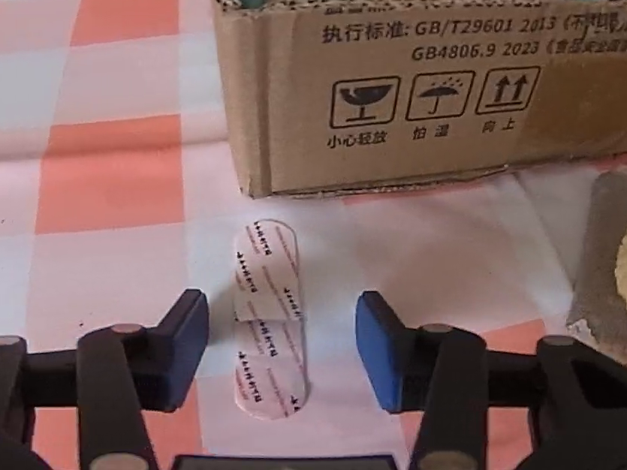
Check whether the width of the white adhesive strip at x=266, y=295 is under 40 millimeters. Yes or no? Yes.
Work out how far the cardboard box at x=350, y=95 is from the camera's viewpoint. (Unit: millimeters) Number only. 163
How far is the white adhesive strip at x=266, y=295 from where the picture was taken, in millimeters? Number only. 175
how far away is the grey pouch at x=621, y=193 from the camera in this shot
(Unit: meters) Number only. 0.197
